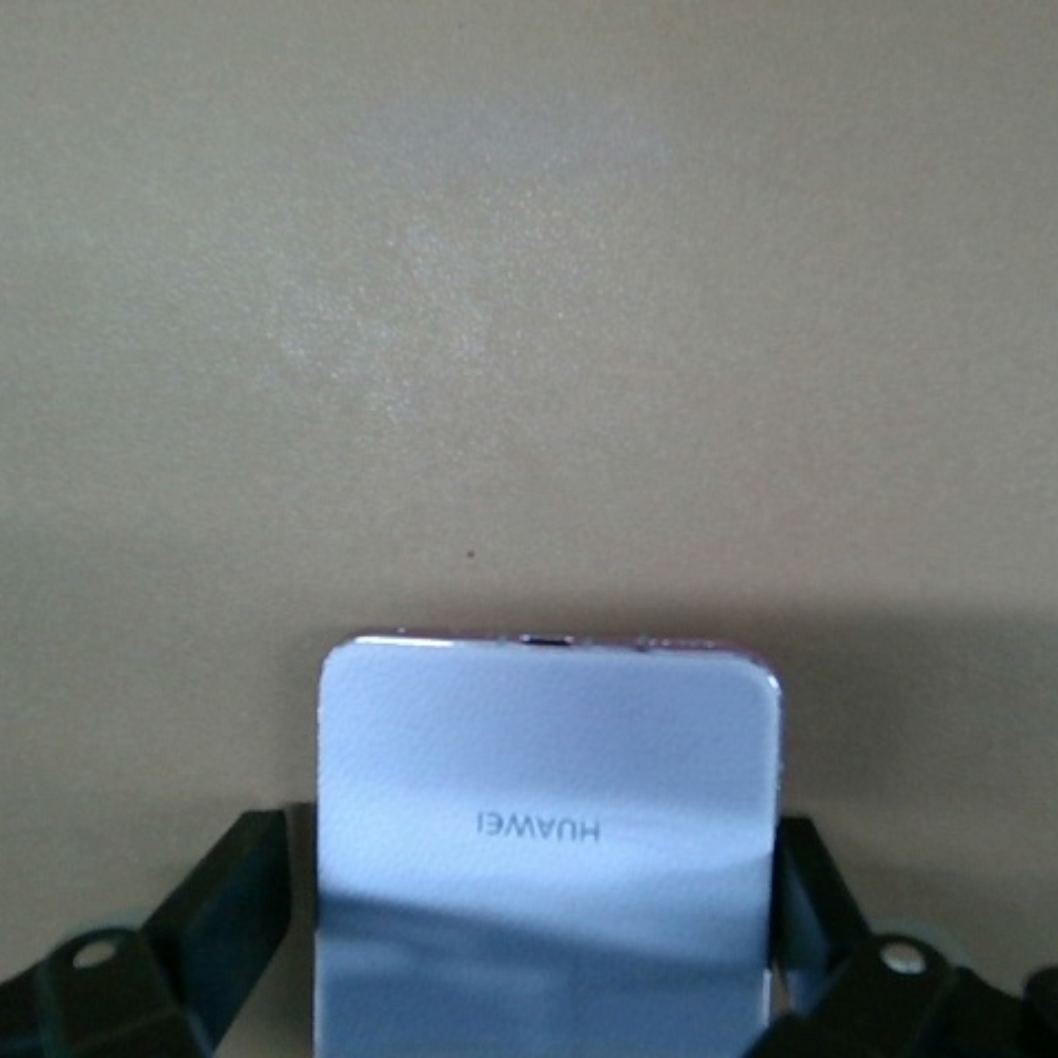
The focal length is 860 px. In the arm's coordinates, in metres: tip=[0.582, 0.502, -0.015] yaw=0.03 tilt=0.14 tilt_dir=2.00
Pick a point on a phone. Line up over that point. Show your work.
Phone: at (546, 808)
Going straight down, the gripper lands at: (536, 841)
Gap right in the image ≈ 0.004 m
Gap up in the image ≈ 0.015 m
Image right, in the arm's axes = (cos(yaw), sin(yaw)) = (cos(0.03), sin(0.03)) = (1.000, 0.030)
Image up, in the arm's axes = (-sin(yaw), cos(yaw)) = (-0.030, 1.000)
Move = gap right × image right + gap up × image up = 0.004 × (1.000, 0.030) + 0.015 × (-0.030, 1.000) = (0.004, 0.015) m
Target = tip + move = (0.582, 0.502) + (0.004, 0.015) = (0.586, 0.517) m
Distance to move = √(0.004² + 0.015²) = 0.016 m
Lined up already (within 0.02 m)? 0.016 < 0.02, so yes
